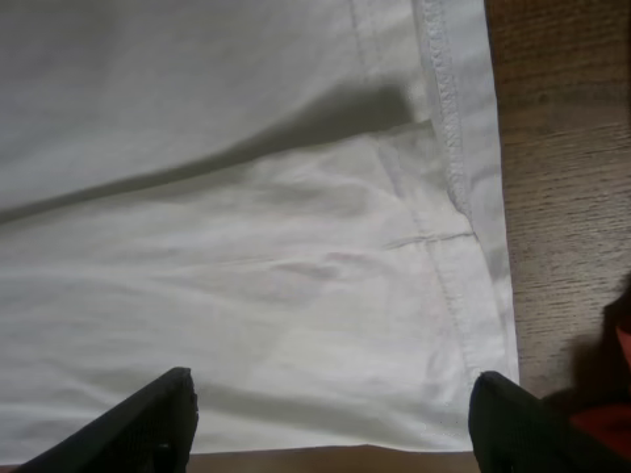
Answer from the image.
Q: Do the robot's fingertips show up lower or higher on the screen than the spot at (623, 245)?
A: Lower
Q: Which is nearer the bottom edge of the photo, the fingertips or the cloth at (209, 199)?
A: The fingertips
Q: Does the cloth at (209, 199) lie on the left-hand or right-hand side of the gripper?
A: Left
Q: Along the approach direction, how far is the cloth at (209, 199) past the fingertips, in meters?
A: Approximately 0.103 m
